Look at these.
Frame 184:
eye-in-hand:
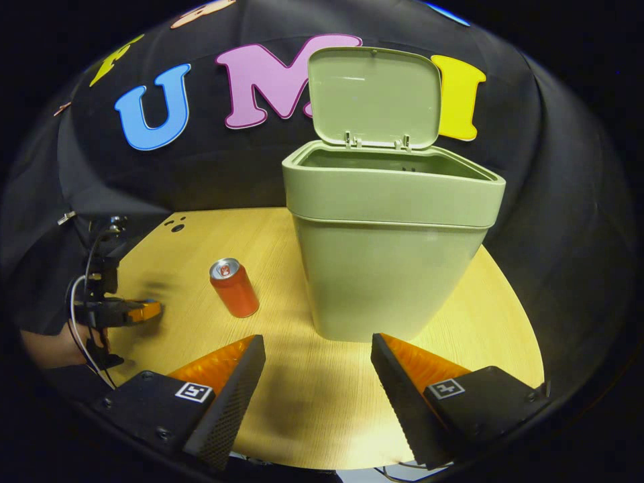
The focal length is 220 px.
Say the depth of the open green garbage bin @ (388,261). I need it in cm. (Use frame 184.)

18.5 cm.

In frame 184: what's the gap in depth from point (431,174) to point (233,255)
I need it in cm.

38.3 cm.

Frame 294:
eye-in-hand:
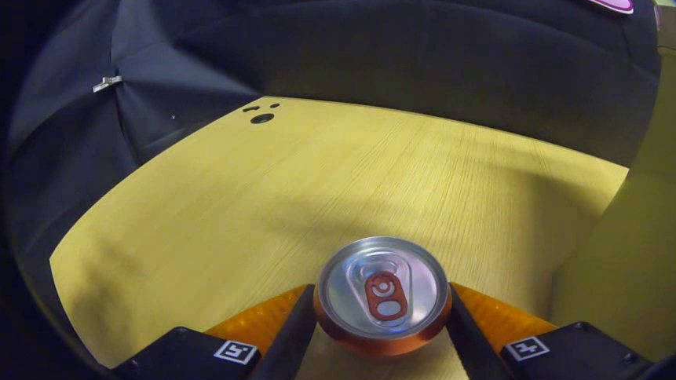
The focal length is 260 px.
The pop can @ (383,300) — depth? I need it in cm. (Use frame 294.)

9.2 cm.

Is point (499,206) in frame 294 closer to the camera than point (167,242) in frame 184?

Yes.

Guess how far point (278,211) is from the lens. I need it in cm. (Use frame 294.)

29.5 cm.

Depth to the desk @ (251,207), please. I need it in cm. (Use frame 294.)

30.6 cm.

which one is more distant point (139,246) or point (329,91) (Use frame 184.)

Point (139,246).

